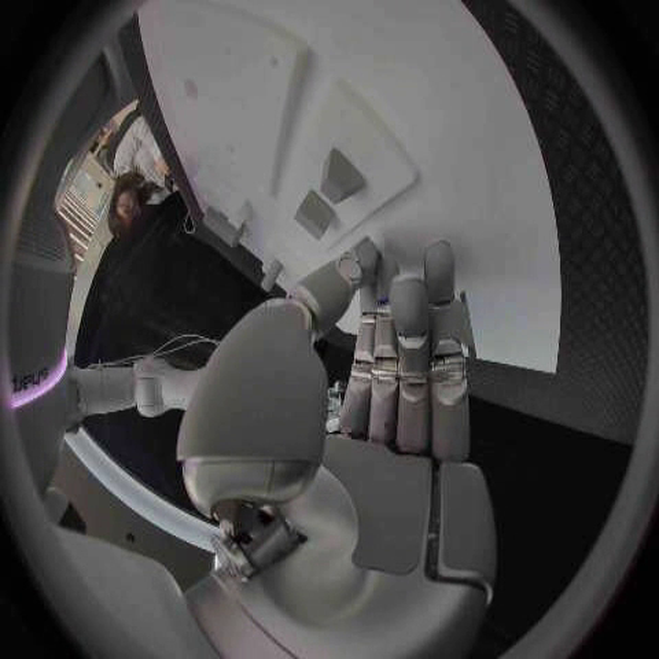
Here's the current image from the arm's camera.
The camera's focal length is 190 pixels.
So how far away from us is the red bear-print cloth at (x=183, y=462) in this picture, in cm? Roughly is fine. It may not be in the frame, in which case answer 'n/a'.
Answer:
n/a
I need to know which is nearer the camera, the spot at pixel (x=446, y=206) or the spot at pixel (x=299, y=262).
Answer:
spot at pixel (x=446, y=206)
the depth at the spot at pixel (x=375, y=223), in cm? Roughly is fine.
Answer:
11
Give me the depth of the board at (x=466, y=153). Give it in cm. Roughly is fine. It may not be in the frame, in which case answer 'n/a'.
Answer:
5
